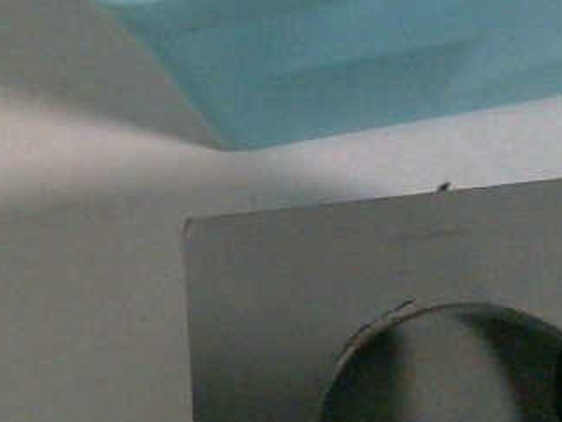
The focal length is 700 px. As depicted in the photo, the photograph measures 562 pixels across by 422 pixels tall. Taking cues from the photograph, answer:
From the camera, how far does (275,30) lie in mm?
132

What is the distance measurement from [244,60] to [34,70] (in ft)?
0.380

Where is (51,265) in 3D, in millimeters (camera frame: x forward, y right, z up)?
(211, -71, -17)

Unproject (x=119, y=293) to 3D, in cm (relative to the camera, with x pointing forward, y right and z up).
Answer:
(20.7, -4.8, -2.5)

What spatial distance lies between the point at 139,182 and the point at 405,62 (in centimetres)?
9.3

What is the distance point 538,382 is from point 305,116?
92 mm

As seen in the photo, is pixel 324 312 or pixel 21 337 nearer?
pixel 324 312

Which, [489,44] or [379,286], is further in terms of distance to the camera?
[489,44]

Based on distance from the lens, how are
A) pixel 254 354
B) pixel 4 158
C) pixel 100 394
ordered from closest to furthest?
pixel 254 354 < pixel 100 394 < pixel 4 158

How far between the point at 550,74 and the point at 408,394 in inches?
4.08

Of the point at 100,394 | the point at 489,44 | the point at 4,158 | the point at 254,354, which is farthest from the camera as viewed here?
the point at 4,158

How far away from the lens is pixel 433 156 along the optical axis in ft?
0.688

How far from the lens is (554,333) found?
119 millimetres

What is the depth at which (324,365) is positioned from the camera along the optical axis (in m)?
0.118

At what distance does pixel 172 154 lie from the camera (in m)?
0.217

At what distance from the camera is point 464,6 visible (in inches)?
5.39

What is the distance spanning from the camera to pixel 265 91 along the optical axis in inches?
6.52

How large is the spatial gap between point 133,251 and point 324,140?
0.067 meters

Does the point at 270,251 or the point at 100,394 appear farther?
the point at 100,394

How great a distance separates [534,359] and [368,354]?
1.10 inches

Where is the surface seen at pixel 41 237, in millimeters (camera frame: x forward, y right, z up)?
(213, -75, -8)

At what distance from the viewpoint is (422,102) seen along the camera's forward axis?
19.5 centimetres

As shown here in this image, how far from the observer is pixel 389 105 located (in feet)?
0.634
